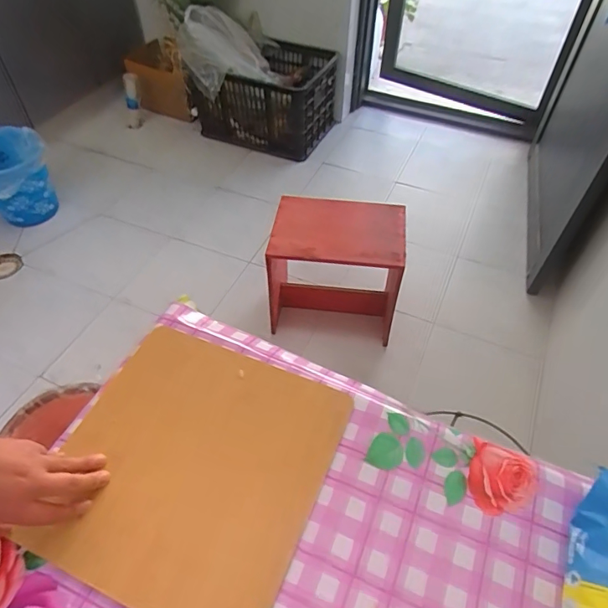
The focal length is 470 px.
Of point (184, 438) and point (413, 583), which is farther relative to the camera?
point (184, 438)

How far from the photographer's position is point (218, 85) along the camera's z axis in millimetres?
1612

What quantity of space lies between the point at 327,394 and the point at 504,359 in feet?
3.36

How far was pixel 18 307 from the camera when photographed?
4.659 ft

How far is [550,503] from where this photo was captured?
0.50m

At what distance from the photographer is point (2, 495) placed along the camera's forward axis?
1.441ft

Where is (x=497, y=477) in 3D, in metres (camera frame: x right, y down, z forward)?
(0.214, 0.193, 0.519)

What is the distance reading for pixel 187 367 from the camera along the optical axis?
61.5 cm

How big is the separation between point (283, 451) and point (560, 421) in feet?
4.25

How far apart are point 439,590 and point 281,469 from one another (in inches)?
7.69

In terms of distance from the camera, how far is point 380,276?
4.069 feet

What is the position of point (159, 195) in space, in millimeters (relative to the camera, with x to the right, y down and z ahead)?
(-512, -385, 1659)

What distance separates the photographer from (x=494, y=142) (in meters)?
2.06

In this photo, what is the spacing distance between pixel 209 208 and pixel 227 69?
0.48m

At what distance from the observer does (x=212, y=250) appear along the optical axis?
1.49 m

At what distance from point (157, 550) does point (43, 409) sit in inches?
20.72

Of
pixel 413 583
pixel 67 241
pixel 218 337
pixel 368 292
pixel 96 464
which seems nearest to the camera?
pixel 413 583

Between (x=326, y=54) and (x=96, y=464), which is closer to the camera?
(x=96, y=464)

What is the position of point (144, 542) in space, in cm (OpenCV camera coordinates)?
(-16.5, 24.6, 48.3)

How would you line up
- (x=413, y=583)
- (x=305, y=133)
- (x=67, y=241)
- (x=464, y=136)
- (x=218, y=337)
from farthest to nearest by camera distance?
(x=464, y=136), (x=305, y=133), (x=67, y=241), (x=218, y=337), (x=413, y=583)

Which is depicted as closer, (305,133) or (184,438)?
(184,438)

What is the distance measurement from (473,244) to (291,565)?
132.1 cm

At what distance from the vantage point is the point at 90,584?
0.45 m
